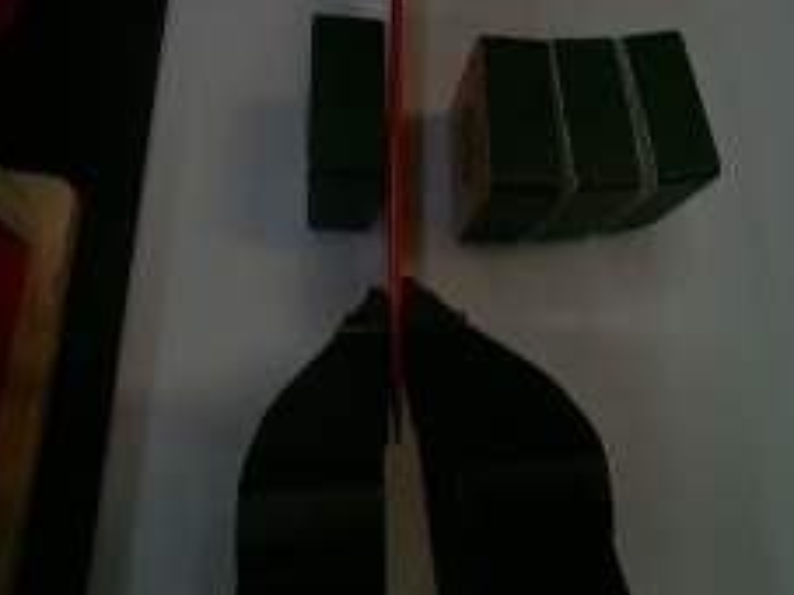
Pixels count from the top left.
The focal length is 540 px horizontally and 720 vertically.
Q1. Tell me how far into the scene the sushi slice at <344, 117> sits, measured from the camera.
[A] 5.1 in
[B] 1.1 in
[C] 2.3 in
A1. [A]

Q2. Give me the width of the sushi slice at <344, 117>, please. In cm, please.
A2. 1.8 cm

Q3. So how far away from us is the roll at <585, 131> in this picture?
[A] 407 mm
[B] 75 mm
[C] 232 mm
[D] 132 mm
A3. [D]

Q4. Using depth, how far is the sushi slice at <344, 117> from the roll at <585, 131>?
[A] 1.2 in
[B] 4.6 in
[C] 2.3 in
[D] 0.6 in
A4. [C]

